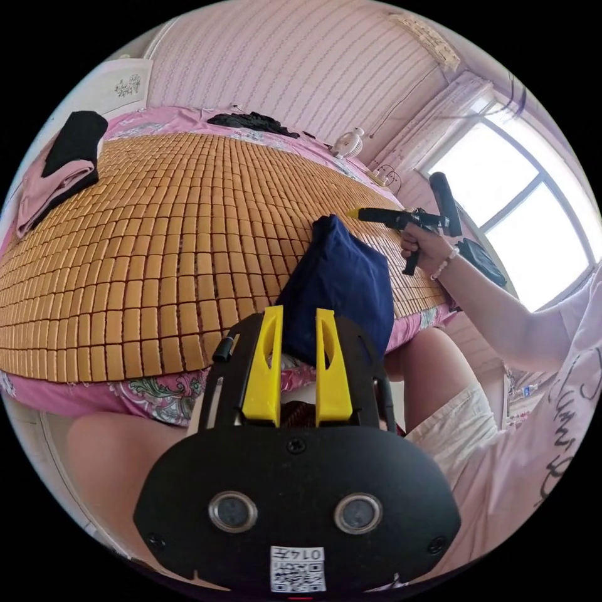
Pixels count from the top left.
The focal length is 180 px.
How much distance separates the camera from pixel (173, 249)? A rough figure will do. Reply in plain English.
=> The distance between the lens and pixel (173, 249) is 26 centimeters.
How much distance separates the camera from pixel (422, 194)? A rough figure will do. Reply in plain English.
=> The distance between the lens and pixel (422, 194) is 176 centimeters.
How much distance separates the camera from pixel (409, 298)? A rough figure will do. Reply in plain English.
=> The distance between the lens and pixel (409, 298) is 56 centimeters.
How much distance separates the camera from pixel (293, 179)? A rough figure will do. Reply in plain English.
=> The distance between the lens and pixel (293, 179) is 60 centimeters.
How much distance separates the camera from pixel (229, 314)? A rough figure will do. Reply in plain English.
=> The distance between the lens and pixel (229, 314) is 26 centimeters.
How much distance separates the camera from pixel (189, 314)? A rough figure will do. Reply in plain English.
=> The distance between the lens and pixel (189, 314) is 23 centimeters.
